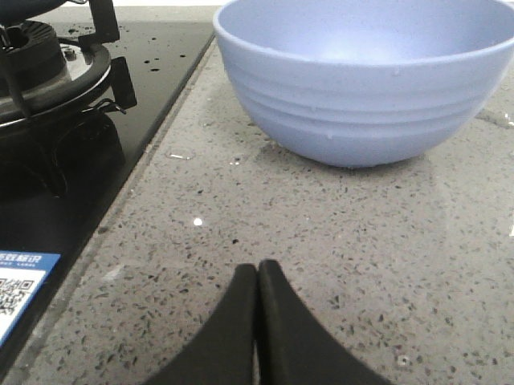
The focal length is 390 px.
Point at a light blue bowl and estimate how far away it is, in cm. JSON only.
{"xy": [356, 83], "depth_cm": 14.7}
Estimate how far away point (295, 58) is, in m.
0.150
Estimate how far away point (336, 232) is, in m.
0.180
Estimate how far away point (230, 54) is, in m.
0.178
